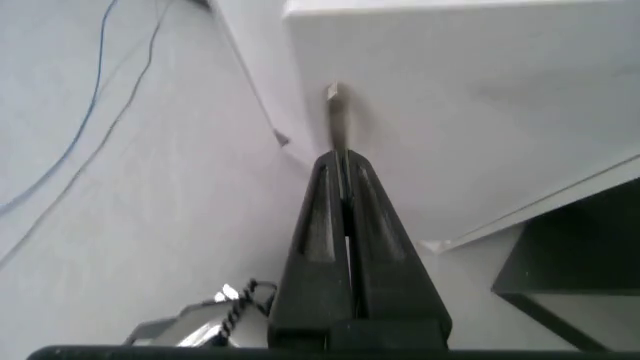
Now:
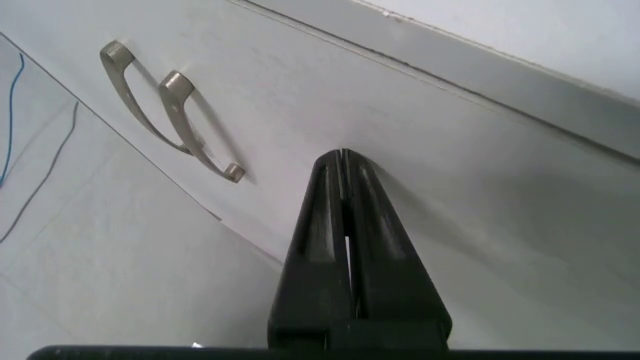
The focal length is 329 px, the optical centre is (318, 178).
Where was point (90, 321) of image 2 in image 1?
[168, 225]
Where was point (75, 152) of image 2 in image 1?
[152, 83]
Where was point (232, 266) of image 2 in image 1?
[291, 188]
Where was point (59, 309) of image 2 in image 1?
[142, 213]
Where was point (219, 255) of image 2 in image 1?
[280, 178]
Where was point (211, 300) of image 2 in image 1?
[271, 215]
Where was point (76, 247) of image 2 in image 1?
[155, 164]
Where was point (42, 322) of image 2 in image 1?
[129, 222]
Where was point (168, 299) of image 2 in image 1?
[234, 212]
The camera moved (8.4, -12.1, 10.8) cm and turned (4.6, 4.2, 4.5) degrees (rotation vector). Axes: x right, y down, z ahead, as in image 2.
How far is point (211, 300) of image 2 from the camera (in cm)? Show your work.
In image 1: (271, 215)
Lens distortion: small
Corrected for the turn = (271, 215) rotated by (-4.6, -4.2, -4.5) degrees = (250, 247)
Parallax in y = 247 - 300 = -53 px
Pixels from centre = 247 - 178 = 69 px
Depth = (focal length * move down - pixels from centre * move ahead) / parallax = (329 * (-12.1) - 69 * 10.8) / (-53) = (-3980.9 - 745.2) / (-53) = -4726.1 / (-53) = 89.2 cm
